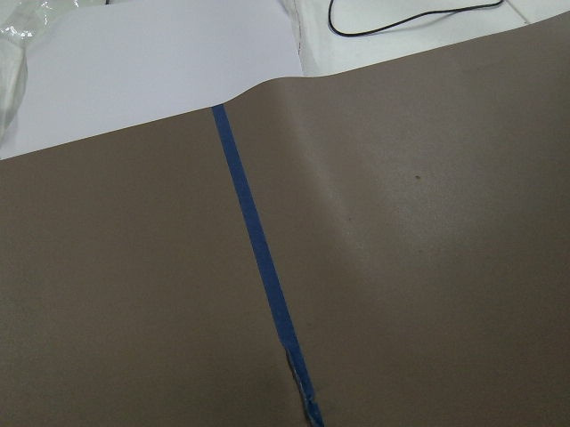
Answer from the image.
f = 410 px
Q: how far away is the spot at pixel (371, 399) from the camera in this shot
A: Roughly 22.8cm from the viewpoint.
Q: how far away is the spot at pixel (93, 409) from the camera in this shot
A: Roughly 23.4cm from the viewpoint.
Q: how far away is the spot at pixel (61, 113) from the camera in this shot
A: Roughly 47.9cm from the viewpoint.
